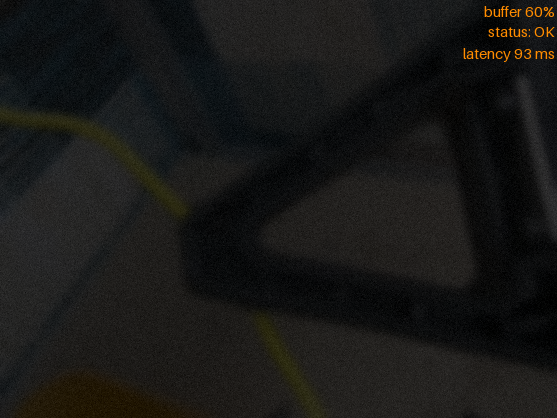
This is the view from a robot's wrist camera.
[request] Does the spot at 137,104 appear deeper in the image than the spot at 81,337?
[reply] yes
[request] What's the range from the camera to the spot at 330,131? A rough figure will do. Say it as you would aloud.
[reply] eleven centimetres
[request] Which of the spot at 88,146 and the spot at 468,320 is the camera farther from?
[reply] the spot at 88,146
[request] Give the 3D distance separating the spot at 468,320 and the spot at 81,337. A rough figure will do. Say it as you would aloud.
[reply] fifty-seven centimetres
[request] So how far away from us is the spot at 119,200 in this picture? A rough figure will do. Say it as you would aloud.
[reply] seventy-two centimetres
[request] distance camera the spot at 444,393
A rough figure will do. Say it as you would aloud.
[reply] forty-five centimetres
